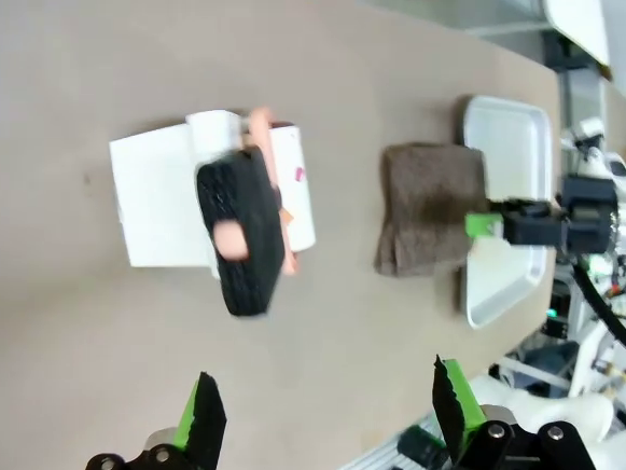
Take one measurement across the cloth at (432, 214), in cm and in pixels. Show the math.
Actual size ≈ 14.7 cm
Opposite edges: (428, 274), (437, 146)
Size in the image = √((437 − 428)² + (274 − 146)²) = 128 px
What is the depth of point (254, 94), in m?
0.32
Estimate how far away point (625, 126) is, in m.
1.60
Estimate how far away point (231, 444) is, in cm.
39.3
